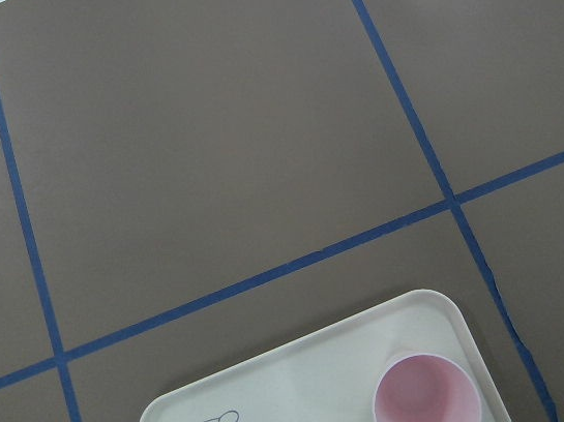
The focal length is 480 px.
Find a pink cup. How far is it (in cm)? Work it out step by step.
Location: (423, 386)
Edges: (378, 387), (475, 387)
Span in pixels = 475 − 378 = 97 px
Actual span ≈ 8.5 cm
Depth = focal length × actual span / span in pixels = 480 × 8.5 / 97 = 42.1 cm
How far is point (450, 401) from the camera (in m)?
0.41
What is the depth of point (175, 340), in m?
0.45
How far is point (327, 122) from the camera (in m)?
0.48
